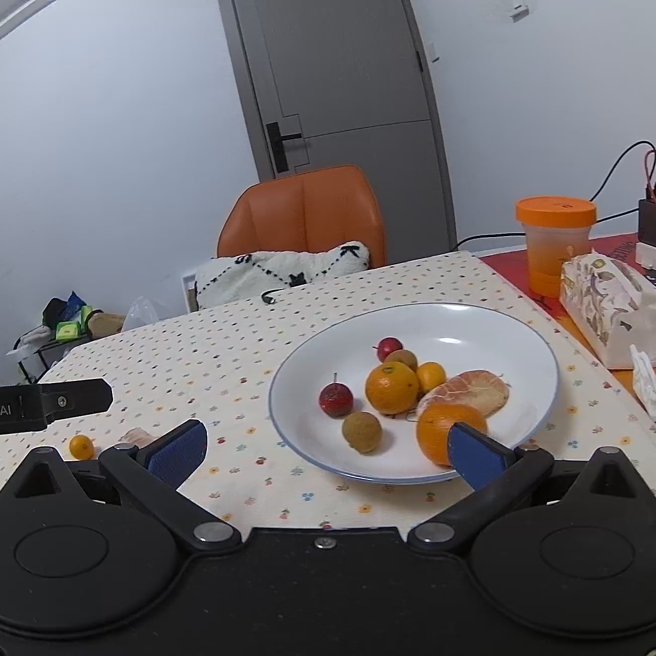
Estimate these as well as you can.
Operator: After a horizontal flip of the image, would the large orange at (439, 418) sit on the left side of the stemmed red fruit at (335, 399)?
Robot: yes
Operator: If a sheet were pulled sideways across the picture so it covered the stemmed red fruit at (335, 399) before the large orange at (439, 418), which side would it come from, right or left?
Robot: left
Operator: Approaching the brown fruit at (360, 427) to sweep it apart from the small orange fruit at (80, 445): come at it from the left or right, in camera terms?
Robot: left
